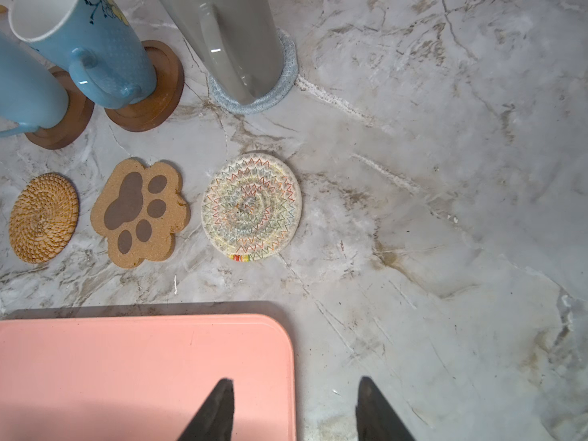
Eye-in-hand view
### Which way, right or left, should the pink tray seen at <82, 354> be pushed, as seen from the camera, to bring it to the middle of the picture?
right

### To push the pink tray seen at <82, 354> aside, should the gripper travel along the right or left part of the frame?
left

### Would you be wrong to say the wooden disc coaster seen at <61, 124> is in neither the centre nor the left of the picture?
yes

